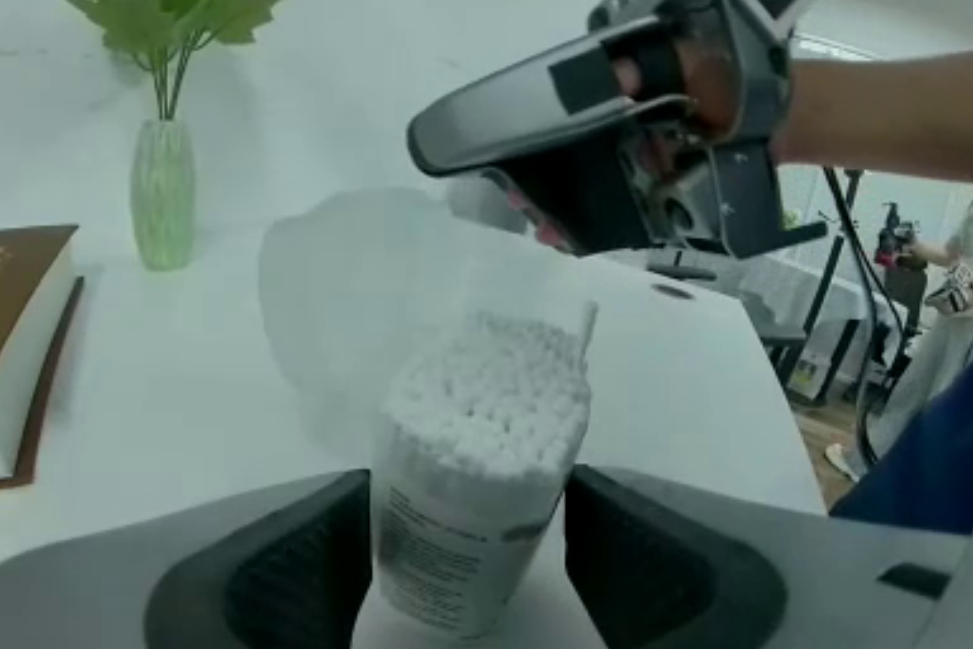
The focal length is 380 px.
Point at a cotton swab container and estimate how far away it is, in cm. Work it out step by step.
Location: (485, 414)
Edge pixels: (382, 413), (562, 488)
Size in the image = √((562 − 382)² + (488 − 413)²) = 195 px
True size ≈ 3.8 cm
Depth = focal length × true size / size in the image = 380 × 3.8 / 195 = 7.4 cm
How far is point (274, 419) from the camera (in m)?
0.165
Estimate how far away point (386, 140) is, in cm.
63.5
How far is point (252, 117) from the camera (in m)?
0.421
